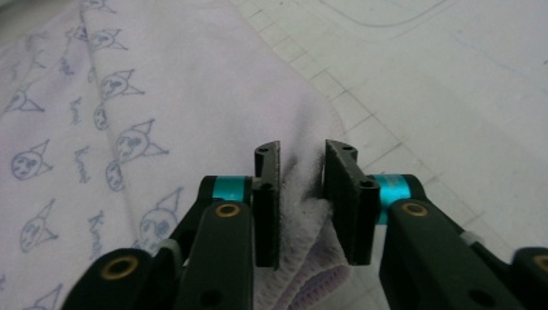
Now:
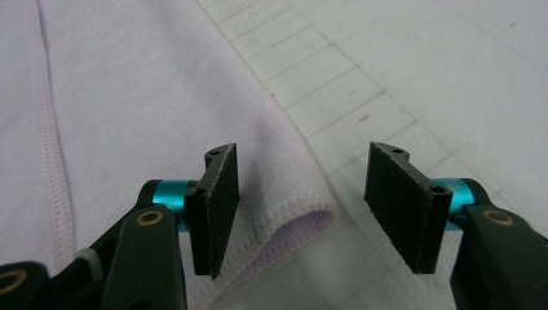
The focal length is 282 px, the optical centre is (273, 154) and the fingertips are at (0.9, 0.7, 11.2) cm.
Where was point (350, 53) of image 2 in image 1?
[365, 101]
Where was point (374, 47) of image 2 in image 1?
[390, 93]
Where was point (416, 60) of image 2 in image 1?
[436, 106]
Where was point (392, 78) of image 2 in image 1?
[410, 128]
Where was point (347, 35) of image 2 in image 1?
[361, 80]
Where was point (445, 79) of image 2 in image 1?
[468, 128]
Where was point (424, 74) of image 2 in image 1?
[445, 123]
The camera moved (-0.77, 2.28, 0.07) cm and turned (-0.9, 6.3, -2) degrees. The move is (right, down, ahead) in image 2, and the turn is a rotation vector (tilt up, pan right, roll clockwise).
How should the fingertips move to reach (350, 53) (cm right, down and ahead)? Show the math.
Match in image 1: (365, 101)
Lens distortion: small
Without the rotation = (365, 101) rotated by (0.9, -6.3, 2) degrees = (334, 101)
Parallax in y = 101 - 53 = 48 px
Pixels from centre = 101 - 154 = -53 px
Depth = (focal length * move down - pixels from centre * move ahead) / parallax = (282 * 2.28 - (-53) * 0.07) / 48 = (642.96 - (-3.71)) / 48 = 646.67 / 48 = 13.5 cm
Right of the camera = (x - centre x) * depth / focal length = (350 - 273) * 13.5 / 282 = 3.7 cm
Down from the camera = (y - centre y) * depth / focal length = (53 - 154) * 13.5 / 282 = -4.8 cm
From the fingertips = (right, down, depth) - fingertips = (3.7, -4.8, 13.5) - (0.9, 0.7, 11.2) = (2.8, -5.5, 2.3) cm
Between the fingers? no
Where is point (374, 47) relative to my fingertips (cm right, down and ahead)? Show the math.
Match in image 1: (390, 93)
Lens distortion: small
Without the rotation = (390, 93) rotated by (0.9, -6.3, 2) degrees = (357, 94)
Parallax in y = 94 - 47 = 47 px
Pixels from centre = 94 - 154 = -60 px
Depth = (focal length * move down - pixels from centre * move ahead) / parallax = (282 * 2.28 - (-60) * 0.07) / 47 = (642.96 - (-4.2)) / 47 = 647.16 / 47 = 13.8 cm
Right of the camera = (x - centre x) * depth / focal length = (374 - 273) * 13.8 / 282 = 4.9 cm
Down from the camera = (y - centre y) * depth / focal length = (47 - 154) * 13.8 / 282 = -5.2 cm
From the fingertips = (right, down, depth) - fingertips = (4.9, -5.2, 13.8) - (0.9, 0.7, 11.2) = (4.0, -5.9, 2.6) cm
Between the fingers? no
